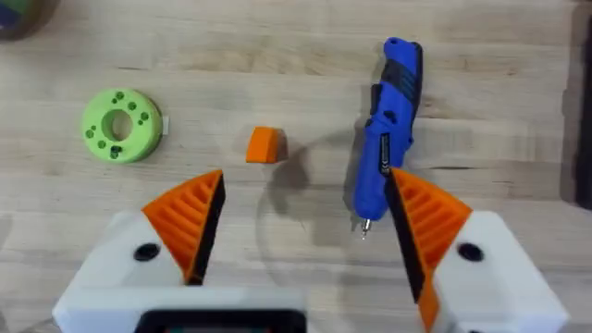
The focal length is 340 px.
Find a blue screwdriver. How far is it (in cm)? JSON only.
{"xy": [398, 91], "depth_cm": 36.9}
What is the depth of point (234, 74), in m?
0.41
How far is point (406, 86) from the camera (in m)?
0.37
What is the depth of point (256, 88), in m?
0.41
